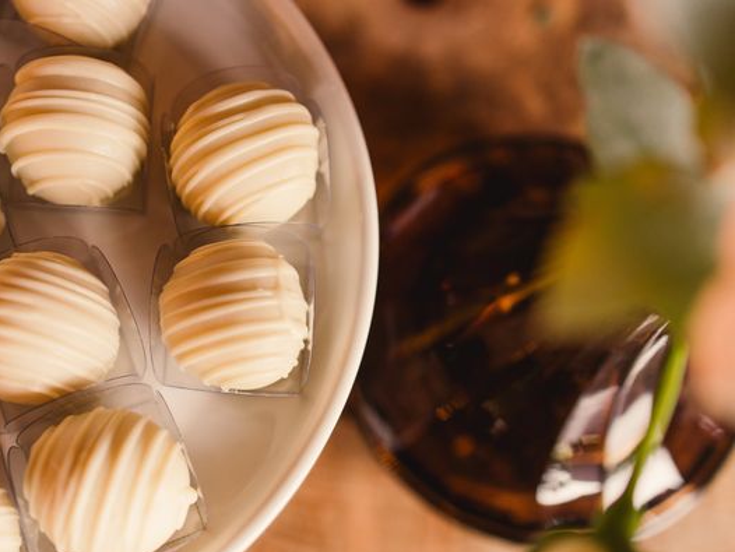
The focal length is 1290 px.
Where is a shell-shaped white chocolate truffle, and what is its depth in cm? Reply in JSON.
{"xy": [108, 485], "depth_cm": 26.5}
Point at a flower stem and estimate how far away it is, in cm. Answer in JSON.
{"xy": [650, 442], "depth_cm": 19.4}
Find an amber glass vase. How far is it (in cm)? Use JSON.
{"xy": [499, 361], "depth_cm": 27.2}
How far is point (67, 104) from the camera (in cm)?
27.5
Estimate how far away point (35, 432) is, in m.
0.280
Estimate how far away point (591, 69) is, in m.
0.204
